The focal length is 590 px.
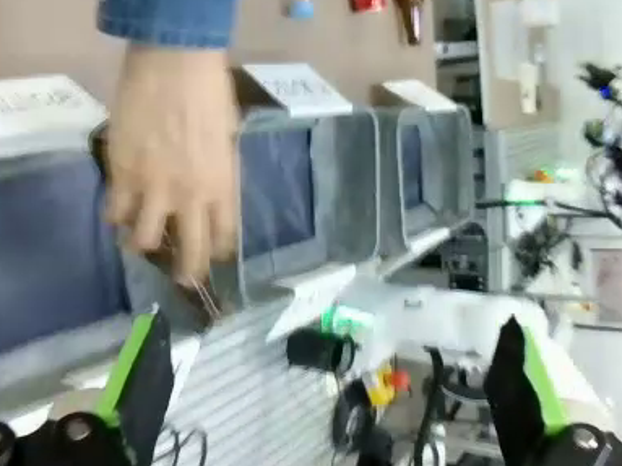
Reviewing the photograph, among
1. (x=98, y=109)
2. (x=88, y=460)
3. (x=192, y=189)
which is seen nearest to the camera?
(x=88, y=460)

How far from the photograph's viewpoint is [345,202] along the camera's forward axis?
2.809 ft

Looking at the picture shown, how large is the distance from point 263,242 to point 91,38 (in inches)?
13.58

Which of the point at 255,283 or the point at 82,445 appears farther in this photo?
the point at 255,283

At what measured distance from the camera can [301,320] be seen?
0.80 meters

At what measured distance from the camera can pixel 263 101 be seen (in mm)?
752

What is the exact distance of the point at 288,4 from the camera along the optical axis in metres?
0.78

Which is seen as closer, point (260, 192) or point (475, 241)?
point (260, 192)

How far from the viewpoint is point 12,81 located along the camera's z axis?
0.47m

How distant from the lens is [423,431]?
1.26m

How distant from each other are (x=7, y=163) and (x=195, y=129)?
0.782ft

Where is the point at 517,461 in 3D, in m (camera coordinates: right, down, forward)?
(0.044, 0.050, 0.116)

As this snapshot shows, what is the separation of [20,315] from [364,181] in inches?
19.85

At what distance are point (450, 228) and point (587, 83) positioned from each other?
4.270 ft

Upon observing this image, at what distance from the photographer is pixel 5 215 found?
48.3cm

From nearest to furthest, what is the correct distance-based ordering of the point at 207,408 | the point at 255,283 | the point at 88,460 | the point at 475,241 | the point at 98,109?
the point at 88,460, the point at 98,109, the point at 255,283, the point at 207,408, the point at 475,241

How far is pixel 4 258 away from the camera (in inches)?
19.10

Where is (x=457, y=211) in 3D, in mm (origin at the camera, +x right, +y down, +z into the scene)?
(282, -38, 1110)

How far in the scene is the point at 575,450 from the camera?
9.3 cm

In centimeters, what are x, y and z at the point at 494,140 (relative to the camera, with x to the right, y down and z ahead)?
(65.2, -32.1, 200.1)

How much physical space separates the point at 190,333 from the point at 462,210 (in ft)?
2.30

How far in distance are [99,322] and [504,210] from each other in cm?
172.2

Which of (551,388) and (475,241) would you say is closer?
(551,388)
